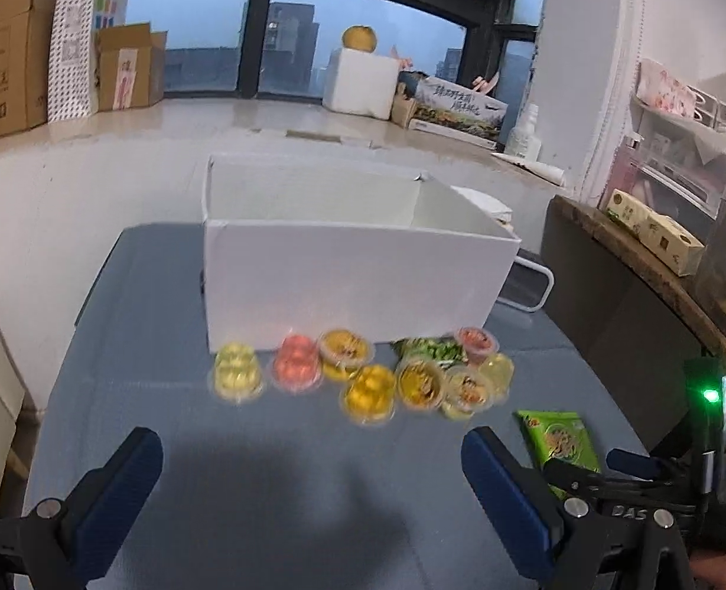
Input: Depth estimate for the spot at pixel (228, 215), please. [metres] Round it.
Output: about 0.42 m
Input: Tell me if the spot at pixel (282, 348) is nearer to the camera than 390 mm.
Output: yes
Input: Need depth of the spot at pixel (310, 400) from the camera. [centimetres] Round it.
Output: about 27 cm
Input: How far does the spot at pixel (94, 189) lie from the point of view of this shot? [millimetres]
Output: about 434 mm
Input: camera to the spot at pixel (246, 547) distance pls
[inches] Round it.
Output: about 6 in
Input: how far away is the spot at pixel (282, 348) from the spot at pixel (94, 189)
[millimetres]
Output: about 439 mm
